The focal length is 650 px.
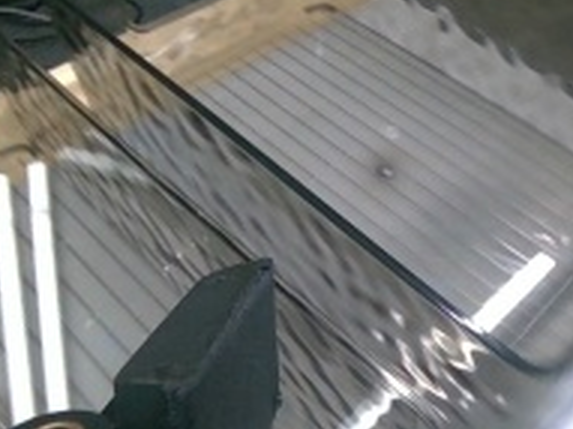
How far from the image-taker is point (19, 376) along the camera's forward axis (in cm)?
24.6

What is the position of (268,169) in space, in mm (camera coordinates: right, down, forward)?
(-4, -13, 197)

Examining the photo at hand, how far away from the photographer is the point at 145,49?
13.28 inches

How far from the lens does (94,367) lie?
24.4 centimetres

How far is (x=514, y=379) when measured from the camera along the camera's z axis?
14.9 centimetres

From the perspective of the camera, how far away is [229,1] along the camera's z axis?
0.352m

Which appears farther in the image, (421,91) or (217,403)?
(421,91)

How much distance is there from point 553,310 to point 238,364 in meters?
0.188

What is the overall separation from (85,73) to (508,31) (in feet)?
0.597

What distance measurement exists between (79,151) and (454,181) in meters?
0.151

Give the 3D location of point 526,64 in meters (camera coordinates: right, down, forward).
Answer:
(0.110, -0.069, 0.290)

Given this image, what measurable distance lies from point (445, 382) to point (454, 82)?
194 mm

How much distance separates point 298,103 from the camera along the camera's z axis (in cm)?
33.2

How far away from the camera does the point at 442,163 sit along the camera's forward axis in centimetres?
29.3

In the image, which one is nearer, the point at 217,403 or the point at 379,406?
the point at 217,403

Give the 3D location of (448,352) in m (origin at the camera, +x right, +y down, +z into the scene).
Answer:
(0.044, 0.037, 0.169)

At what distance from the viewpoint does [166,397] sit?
0.069 m

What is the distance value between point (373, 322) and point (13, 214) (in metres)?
0.174

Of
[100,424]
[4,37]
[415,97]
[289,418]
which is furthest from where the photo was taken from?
[415,97]

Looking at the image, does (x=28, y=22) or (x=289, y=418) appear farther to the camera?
(x=28, y=22)

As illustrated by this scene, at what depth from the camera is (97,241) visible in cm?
28.3

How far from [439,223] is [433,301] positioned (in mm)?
117

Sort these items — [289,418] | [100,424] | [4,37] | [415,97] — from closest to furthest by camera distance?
[100,424]
[289,418]
[4,37]
[415,97]
